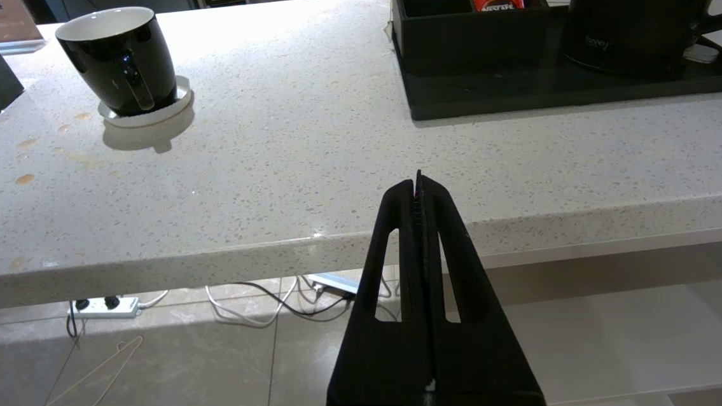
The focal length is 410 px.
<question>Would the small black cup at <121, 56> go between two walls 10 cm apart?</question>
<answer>Yep.</answer>
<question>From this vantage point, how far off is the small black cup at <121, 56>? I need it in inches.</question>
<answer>Depth: 15 in.</answer>
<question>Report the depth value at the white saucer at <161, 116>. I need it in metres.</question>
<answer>About 0.41 m from the camera.</answer>
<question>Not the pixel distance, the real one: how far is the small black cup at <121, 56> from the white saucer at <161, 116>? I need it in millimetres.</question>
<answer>Best guess: 60 mm.</answer>
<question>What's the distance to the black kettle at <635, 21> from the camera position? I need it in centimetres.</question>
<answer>Roughly 39 cm from the viewpoint.</answer>
